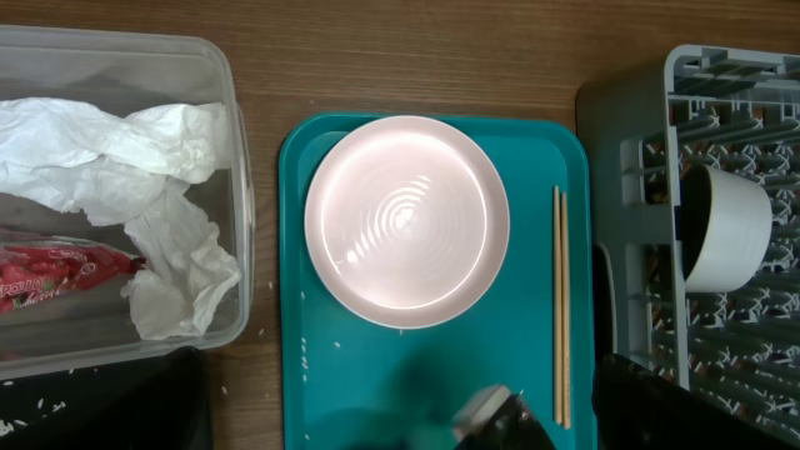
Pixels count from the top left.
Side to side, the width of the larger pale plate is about 19 cm.
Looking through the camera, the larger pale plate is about 38 cm away.
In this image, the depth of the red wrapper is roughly 24 cm.
